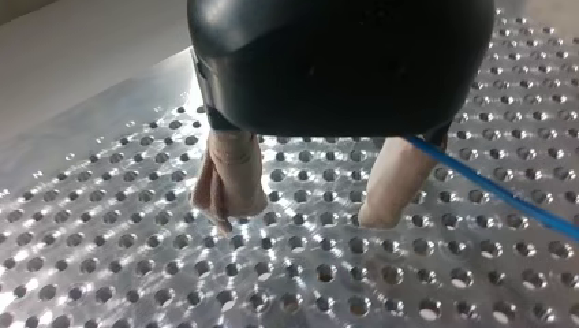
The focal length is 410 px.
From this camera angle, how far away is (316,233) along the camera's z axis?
7.78 inches

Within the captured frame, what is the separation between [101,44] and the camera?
0.342 m

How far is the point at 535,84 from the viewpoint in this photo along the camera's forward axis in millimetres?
249

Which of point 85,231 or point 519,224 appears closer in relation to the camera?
point 519,224

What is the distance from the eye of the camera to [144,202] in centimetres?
22.2

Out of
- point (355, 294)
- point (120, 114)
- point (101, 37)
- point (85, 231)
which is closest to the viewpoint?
point (355, 294)

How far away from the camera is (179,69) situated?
30.2 cm

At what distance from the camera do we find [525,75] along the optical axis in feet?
0.835

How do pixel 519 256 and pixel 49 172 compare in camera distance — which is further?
pixel 49 172

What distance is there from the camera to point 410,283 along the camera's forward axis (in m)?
0.176

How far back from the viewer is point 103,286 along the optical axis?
0.192 metres

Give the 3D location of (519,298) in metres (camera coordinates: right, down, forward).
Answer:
(0.090, 0.049, 0.166)

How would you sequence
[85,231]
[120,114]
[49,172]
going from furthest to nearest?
[120,114] > [49,172] > [85,231]

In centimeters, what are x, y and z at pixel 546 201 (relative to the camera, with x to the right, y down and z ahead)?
(11.8, 1.1, 19.5)

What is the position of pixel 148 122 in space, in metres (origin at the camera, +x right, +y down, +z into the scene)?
(-0.094, -0.035, 0.267)

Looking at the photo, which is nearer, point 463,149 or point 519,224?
point 519,224

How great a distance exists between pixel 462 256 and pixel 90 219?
0.184 meters

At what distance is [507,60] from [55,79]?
320 mm

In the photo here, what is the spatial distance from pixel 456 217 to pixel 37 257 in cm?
20.5

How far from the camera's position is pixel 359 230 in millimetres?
196

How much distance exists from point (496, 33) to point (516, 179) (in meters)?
0.133

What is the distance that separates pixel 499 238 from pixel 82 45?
1.105ft

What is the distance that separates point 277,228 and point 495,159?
11.7cm
